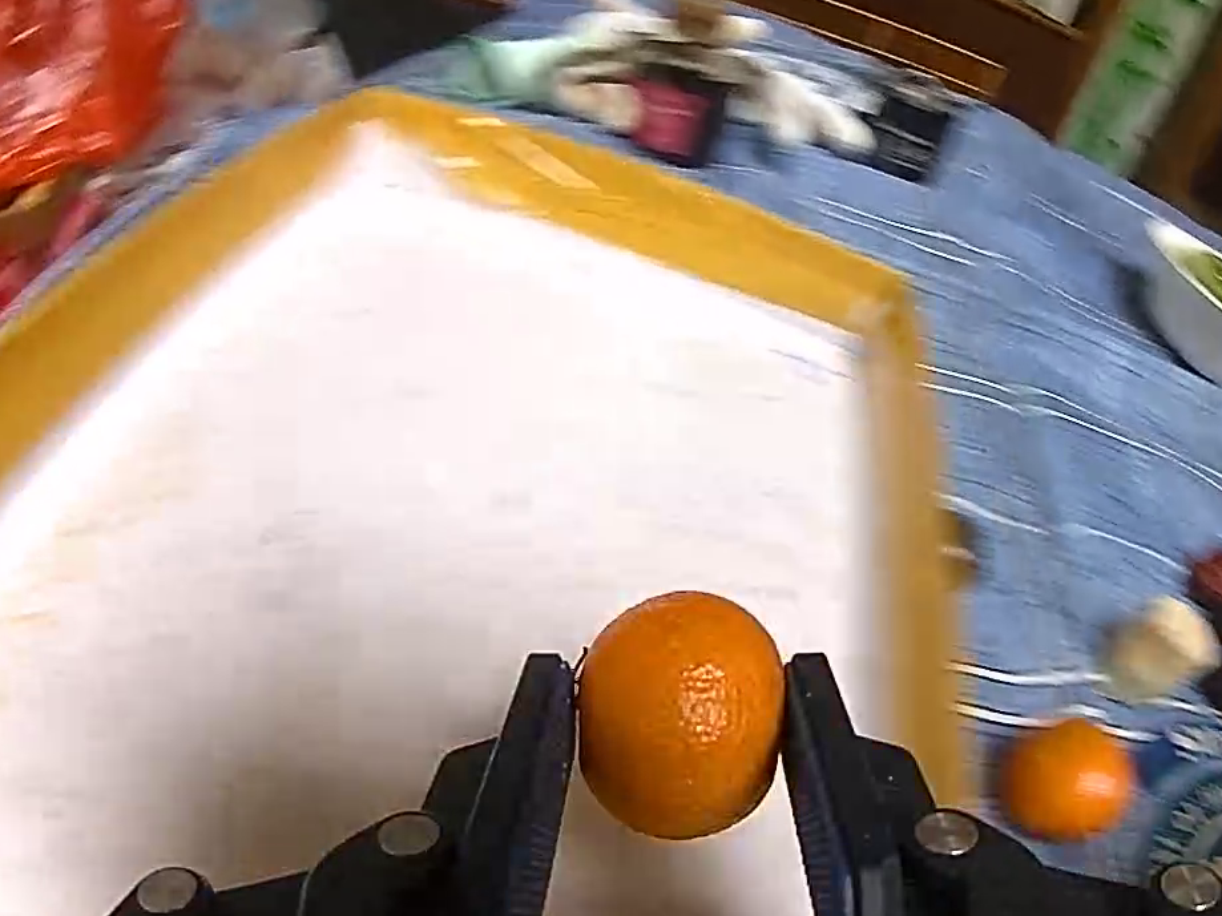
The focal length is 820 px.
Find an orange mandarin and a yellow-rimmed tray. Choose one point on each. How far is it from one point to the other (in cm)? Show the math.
Orange mandarin: pixel (682, 717), depth ≈ 10.7 cm
Yellow-rimmed tray: pixel (815, 262), depth ≈ 30.3 cm
Gap across the image ≈ 12.3 cm
Depth gap = 30.3 − 10.7 = 19.6 cm
Straight-line distance = √(gap across the image² + depth gap²) = √(12.3² + 19.6²) = 23.1 cm
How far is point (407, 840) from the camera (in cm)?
7.8
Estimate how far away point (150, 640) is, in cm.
15.2
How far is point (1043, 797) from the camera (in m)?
0.18
